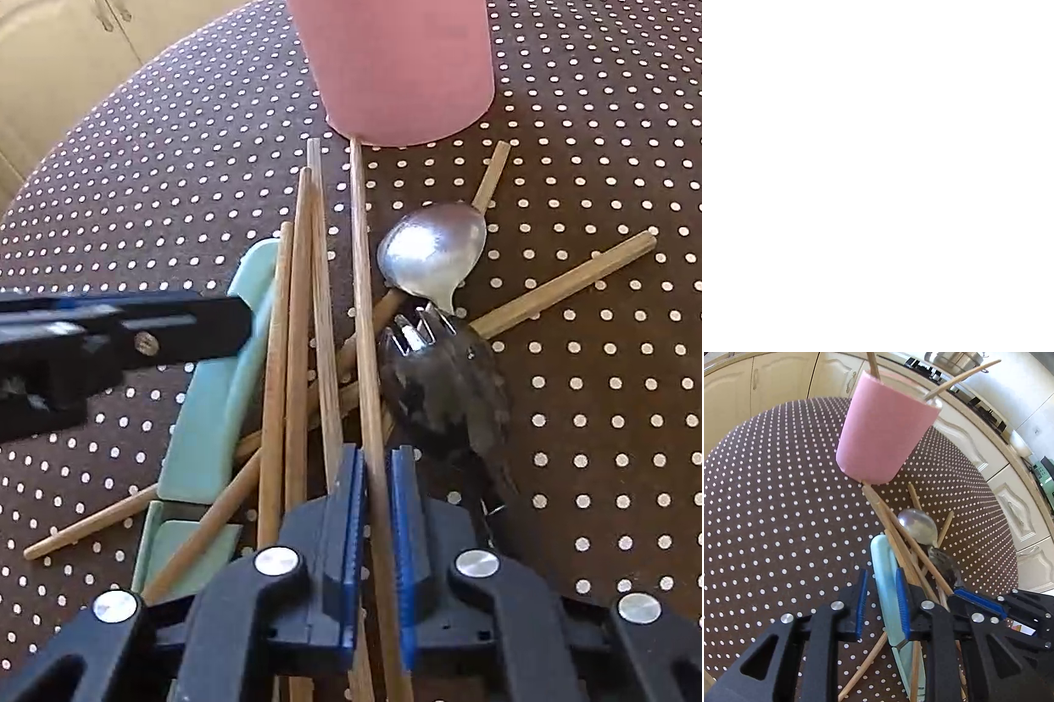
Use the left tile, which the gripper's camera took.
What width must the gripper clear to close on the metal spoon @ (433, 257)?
Approximately 29 millimetres.
